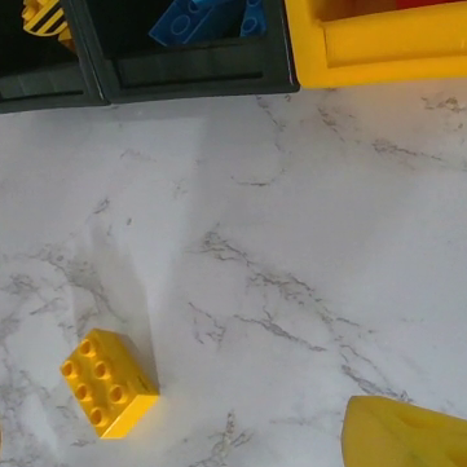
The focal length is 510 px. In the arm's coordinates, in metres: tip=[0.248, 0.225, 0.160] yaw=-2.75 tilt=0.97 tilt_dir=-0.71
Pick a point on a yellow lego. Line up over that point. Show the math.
Yellow lego: at (111, 388)
Spot straight below the gripper: (368, 431)
Error right in the picture ≈ -0.115 m
Error up in the picture ≈ 0.019 m
Picture right, in the arm's axes = (cos(yaw), sin(yaw)) = (cos(-2.75), sin(-2.75)) = (-0.924, -0.382)
Picture up, in the arm's axes = (-sin(yaw), cos(yaw)) = (0.382, -0.924)
Move = error right × picture right + error up × picture up = -0.115 × (-0.924, -0.382) + 0.019 × (0.382, -0.924) = (0.114, 0.026) m
Target = tip + move = (0.248, 0.225) + (0.114, 0.026) = (0.362, 0.251) m
Distance to move = √(0.114² + 0.026²) = 0.117 m
Lined up to begin with (within 0.02 m)? 0.117 ≥ 0.02, so no
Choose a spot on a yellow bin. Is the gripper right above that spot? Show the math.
Yellow bin: at (351, 35)
Spot straight below the gripper: (368, 431)
Error right in the picture ≈ 0.026 m (measured parallel to the ground, though from here the point appears left of the landing spot)
Error up in the picture ≈ 0.156 m
Picture right, in the arm's axes = (cos(yaw), sin(yaw)) = (cos(-2.75), sin(-2.75)) = (-0.924, -0.382)
Picture up, in the arm's axes = (-sin(yaw), cos(yaw)) = (0.382, -0.924)
Move = error right × picture right + error up × picture up = 0.026 × (-0.924, -0.382) + 0.156 × (0.382, -0.924) = (0.036, -0.154) m
Target = tip + move = (0.248, 0.225) + (0.036, -0.154) = (0.284, 0.071) m
Distance to move = √(0.036² + (-0.154)²) = 0.158 m
Lined up (within 0.02 m)? 0.158 ≥ 0.02, so no
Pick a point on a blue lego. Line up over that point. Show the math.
Blue lego: at (186, 22)
Spot straight below the gripper: (368, 431)
Error right in the picture ≈ -0.065 m
Error up in the picture ≈ 0.224 m
Picture right, in the arm's axes = (cos(yaw), sin(yaw)) = (cos(-2.75), sin(-2.75)) = (-0.924, -0.382)
Picture up, in the arm's axes = (-sin(yaw), cos(yaw)) = (0.382, -0.924)
Move = error right × picture right + error up × picture up = -0.065 × (-0.924, -0.382) + 0.224 × (0.382, -0.924) = (0.146, -0.182) m
Target = tip + move = (0.248, 0.225) + (0.146, -0.182) = (0.394, 0.043) m
Distance to move = √(0.146² + (-0.182)²) = 0.233 m
Lined up to begin with (within 0.02 m)? 0.233 ≥ 0.02, so no
